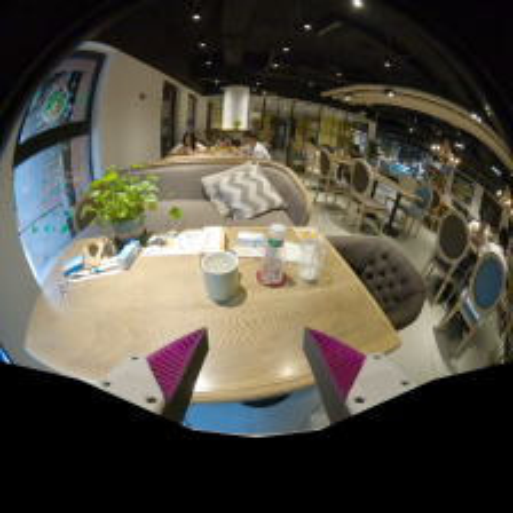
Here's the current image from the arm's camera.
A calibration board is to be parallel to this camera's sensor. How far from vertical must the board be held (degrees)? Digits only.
37
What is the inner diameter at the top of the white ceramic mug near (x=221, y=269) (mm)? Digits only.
77
